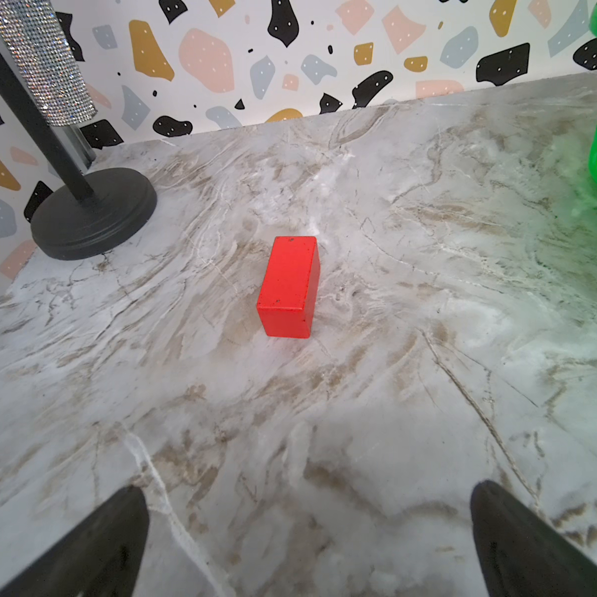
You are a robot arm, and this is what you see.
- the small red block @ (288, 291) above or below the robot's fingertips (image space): Above.
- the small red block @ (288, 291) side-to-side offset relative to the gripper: 1.1 centimeters to the left.
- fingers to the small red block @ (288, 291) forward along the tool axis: 11.6 centimeters.
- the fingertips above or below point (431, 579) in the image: Above.
